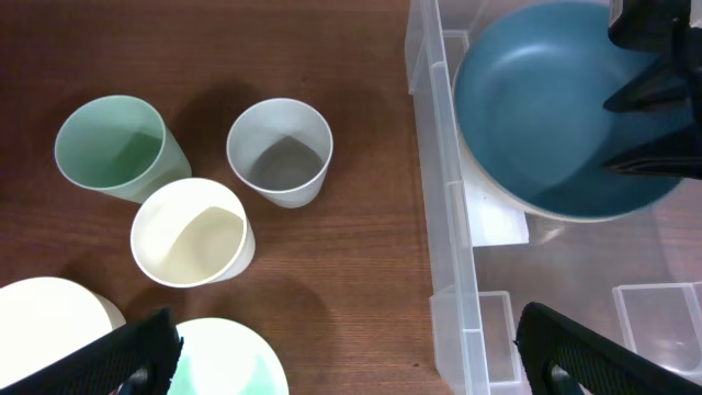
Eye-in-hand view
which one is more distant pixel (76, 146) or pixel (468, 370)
pixel (76, 146)
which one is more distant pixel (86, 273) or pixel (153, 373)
pixel (86, 273)
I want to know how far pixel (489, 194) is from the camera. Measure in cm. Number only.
34.3
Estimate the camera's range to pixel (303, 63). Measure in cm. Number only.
38.2
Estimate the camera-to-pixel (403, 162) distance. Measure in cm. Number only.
35.5
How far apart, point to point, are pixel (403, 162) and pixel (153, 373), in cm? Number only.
29.8
